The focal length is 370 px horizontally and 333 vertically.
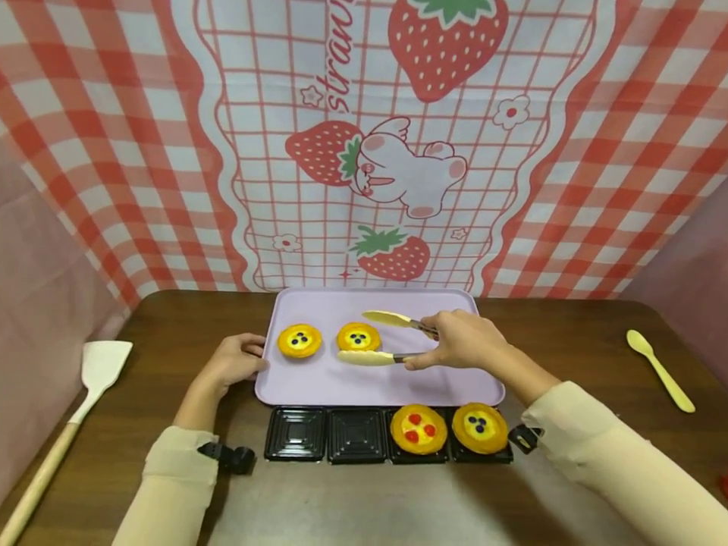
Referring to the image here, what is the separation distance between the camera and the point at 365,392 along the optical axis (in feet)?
1.828

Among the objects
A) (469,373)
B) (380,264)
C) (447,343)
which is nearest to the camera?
(447,343)

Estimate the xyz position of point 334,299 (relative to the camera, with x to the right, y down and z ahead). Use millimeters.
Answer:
(-61, 58, 735)

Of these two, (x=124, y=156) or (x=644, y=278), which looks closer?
(x=124, y=156)

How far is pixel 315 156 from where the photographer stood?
1.634 ft

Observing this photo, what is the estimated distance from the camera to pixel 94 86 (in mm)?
425

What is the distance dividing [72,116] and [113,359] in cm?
37.8

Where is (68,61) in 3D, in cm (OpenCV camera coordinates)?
(-33.5, -26.7, 40.5)

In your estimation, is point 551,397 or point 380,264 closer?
point 551,397

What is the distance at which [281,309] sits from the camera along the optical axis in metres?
0.684

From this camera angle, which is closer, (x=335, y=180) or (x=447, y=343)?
(x=447, y=343)

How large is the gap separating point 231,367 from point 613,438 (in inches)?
17.22

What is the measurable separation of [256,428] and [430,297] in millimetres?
403

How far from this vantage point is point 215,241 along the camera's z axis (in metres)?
0.615

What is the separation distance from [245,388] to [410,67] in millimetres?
523

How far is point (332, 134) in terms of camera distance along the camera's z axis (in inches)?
18.49

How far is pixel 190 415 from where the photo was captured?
44.1cm

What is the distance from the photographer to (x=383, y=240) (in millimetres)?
622

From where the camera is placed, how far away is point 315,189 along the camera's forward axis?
21.27 inches

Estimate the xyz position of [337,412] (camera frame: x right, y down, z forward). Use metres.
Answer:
(-0.038, 0.225, 0.532)

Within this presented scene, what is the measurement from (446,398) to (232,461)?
30.8 cm

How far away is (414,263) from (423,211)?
12.9 cm

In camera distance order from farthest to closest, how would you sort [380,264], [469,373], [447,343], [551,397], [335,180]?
[380,264] → [469,373] → [335,180] → [447,343] → [551,397]
